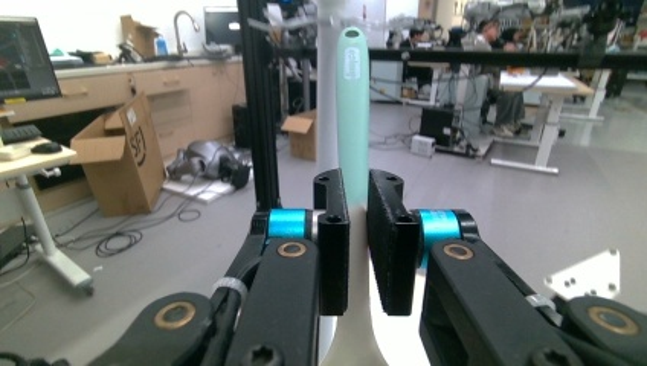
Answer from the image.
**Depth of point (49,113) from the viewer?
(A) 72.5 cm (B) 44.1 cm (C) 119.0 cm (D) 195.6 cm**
(D)

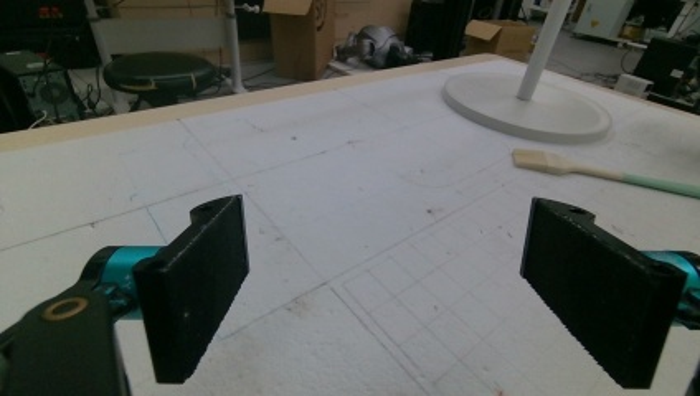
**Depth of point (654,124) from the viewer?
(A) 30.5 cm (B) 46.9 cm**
(B)

